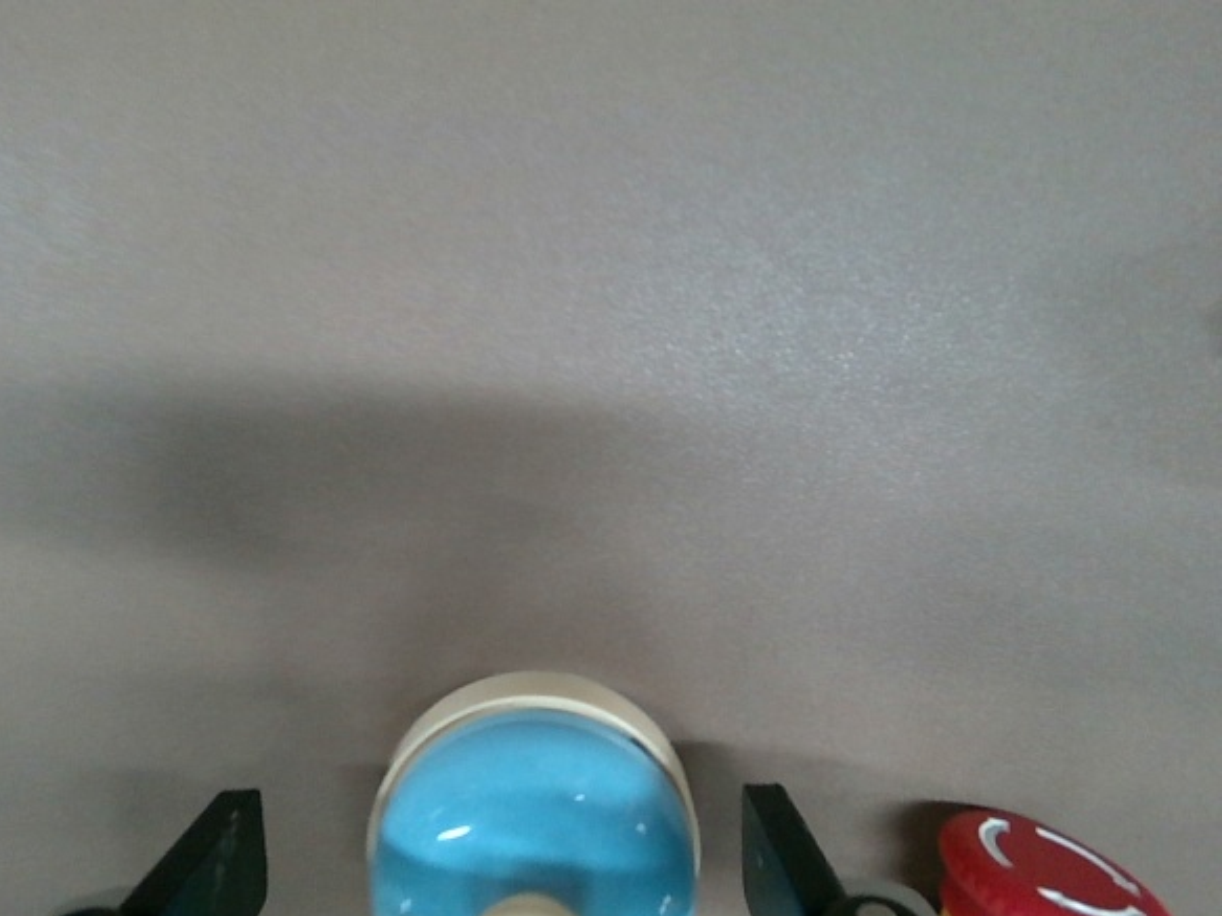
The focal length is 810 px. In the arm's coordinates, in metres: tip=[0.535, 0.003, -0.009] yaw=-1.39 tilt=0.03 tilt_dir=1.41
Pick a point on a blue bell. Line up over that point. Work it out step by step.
Blue bell: pixel (531, 864)
Spot straight below the gripper: (502, 801)
Offset right in the image ≈ 0.008 m
Offset up in the image ≈ 0.008 m (measured parallel to the ground, though from here the point appears below the landing spot)
Image right, in the arm's axes = (cos(yaw), sin(yaw)) = (cos(-1.39), sin(-1.39)) = (0.180, -0.984)
Image up, in the arm's axes = (-sin(yaw), cos(yaw)) = (0.984, 0.180)
Move = offset right × image right + offset up × image up = 0.008 × (0.180, -0.984) + 0.008 × (0.984, 0.180) = (0.009, -0.006) m
New position = tip + move = (0.535, 0.003) + (0.009, -0.006) = (0.544, -0.003) m
Length of the move = √(0.009² + (-0.006)²) = 0.011 m
Lined up to begin with (within 0.02 m)? 0.011 < 0.02, so yes
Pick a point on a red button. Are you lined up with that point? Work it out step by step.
Red button: pixel (1044, 898)
Spot straight below the gripper: (502, 801)
Offset right in the image ≈ 0.093 m
Offset up in the image ≈ -0.004 m
Image right, in the arm's axes = (cos(yaw), sin(yaw)) = (cos(-1.39), sin(-1.39)) = (0.180, -0.984)
Image up, in the arm's axes = (-sin(yaw), cos(yaw)) = (0.984, 0.180)
Move = offset right × image right + offset up × image up = 0.093 × (0.180, -0.984) + (-0.004) × (0.984, 0.180) = (0.013, -0.092) m
New position = tip + move = (0.535, 0.003) + (0.013, -0.092) = (0.548, -0.089) m
Length of the move = √(0.013² + (-0.092)²) = 0.093 m
Lined up (within 0.02 m)? 0.093 ≥ 0.02, so no
